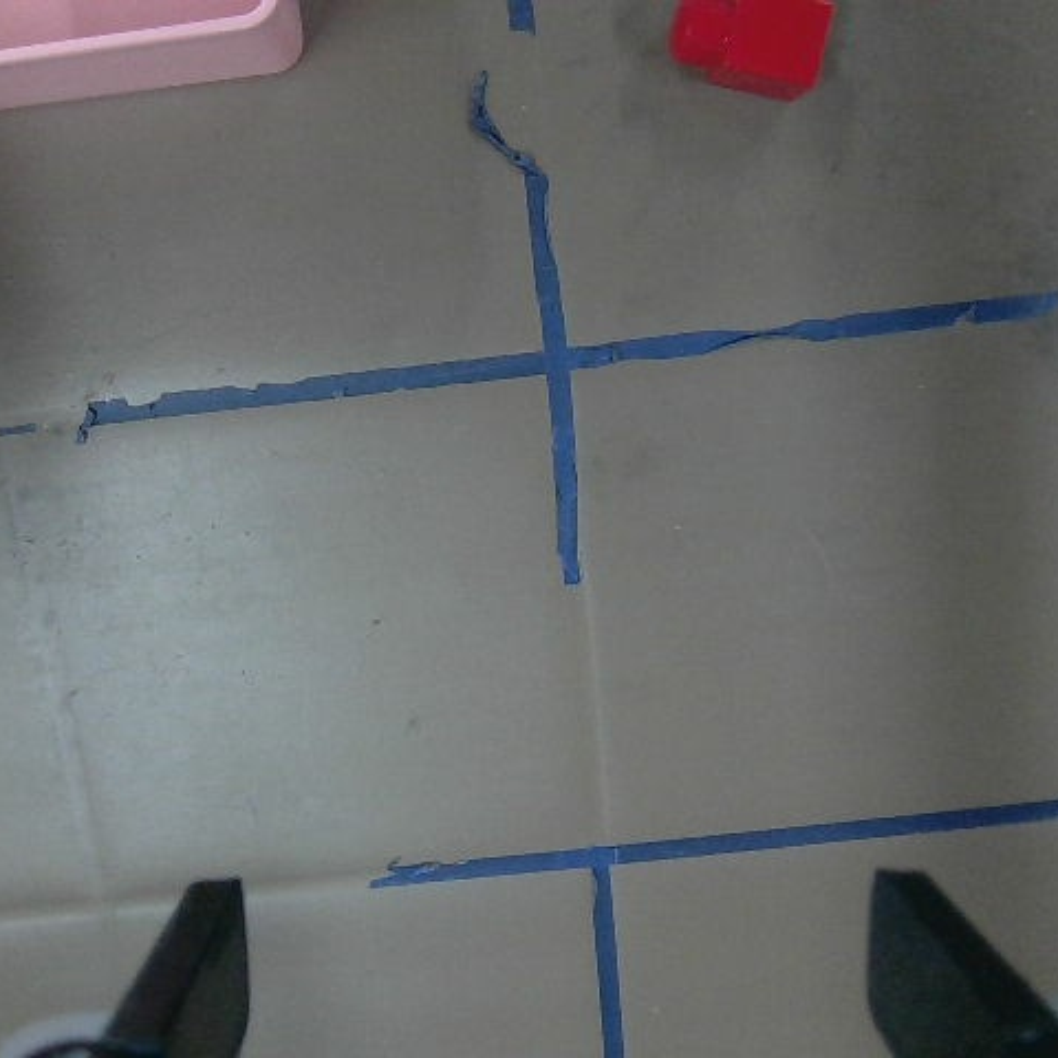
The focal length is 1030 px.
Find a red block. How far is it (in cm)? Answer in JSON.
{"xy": [752, 45], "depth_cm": 39.2}
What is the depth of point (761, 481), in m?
0.46
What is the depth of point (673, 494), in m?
0.46
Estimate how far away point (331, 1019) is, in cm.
51.9
